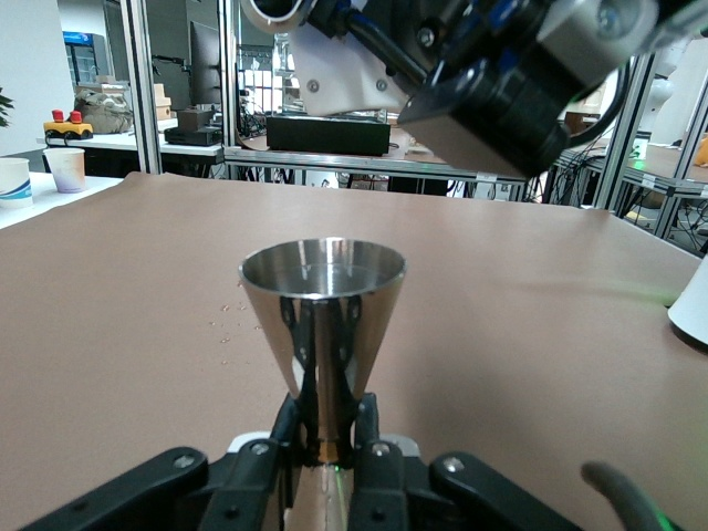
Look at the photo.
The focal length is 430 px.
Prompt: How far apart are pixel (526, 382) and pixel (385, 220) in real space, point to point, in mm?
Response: It's about 519 mm.

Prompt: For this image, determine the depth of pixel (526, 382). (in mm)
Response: Close to 397 mm.

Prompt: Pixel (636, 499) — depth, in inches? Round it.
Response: The camera is 11 in from pixel (636, 499).

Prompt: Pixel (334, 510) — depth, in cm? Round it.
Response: Close to 13 cm.

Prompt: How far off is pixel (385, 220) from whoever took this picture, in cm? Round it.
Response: Maybe 86 cm.

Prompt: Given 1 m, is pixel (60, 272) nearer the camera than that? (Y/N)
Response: Y.

